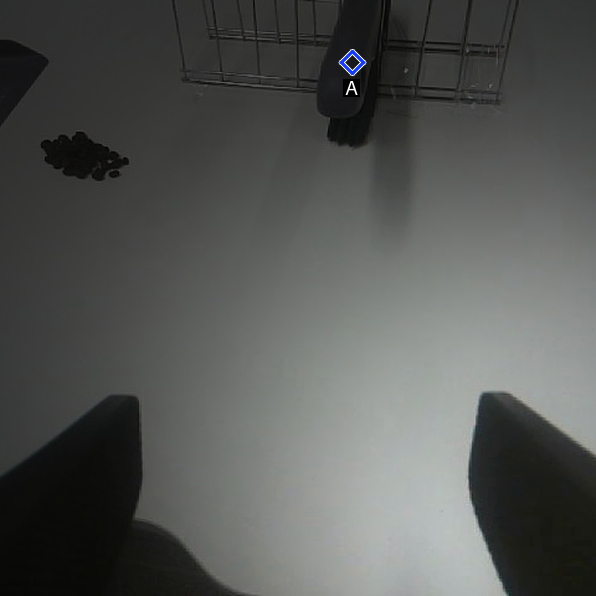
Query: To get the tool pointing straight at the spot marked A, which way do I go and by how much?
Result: right: 3.3 centimeters, up: 5.9 centimeters
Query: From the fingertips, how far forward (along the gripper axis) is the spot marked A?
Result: 28.2 centimeters
